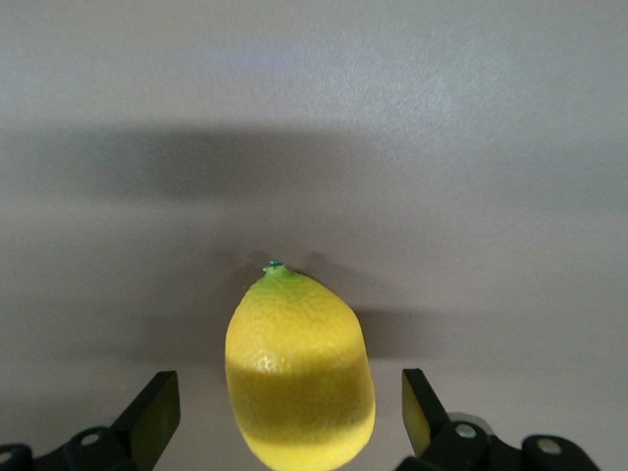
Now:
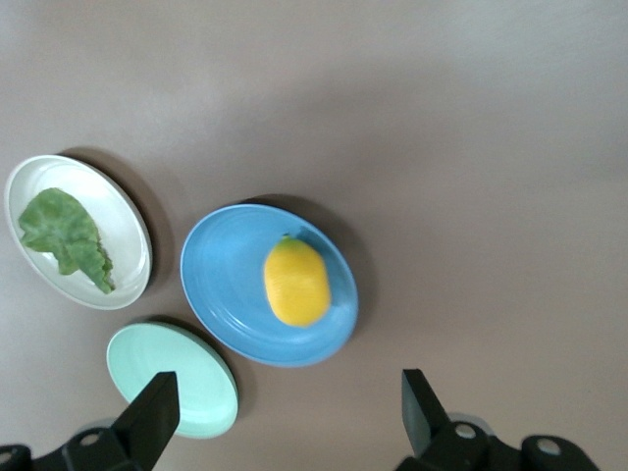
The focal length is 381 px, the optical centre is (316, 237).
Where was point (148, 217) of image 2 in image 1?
out of view
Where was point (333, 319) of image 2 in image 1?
out of view
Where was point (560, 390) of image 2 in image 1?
out of view
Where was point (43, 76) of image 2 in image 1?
out of view
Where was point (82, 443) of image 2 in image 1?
on the gripper
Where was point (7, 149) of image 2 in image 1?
out of view
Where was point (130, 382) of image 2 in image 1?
out of view
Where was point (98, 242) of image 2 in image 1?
out of view
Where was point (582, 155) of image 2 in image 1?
[167, 124]
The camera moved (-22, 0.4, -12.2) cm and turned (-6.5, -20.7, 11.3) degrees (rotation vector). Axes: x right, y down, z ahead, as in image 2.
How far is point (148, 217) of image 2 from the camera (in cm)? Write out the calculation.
In image 1: out of view, so can't triangulate
Depth by eye: about 43.5 cm
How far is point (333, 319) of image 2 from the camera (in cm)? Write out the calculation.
In image 1: out of view, so can't triangulate
Depth by eye: about 40.3 cm
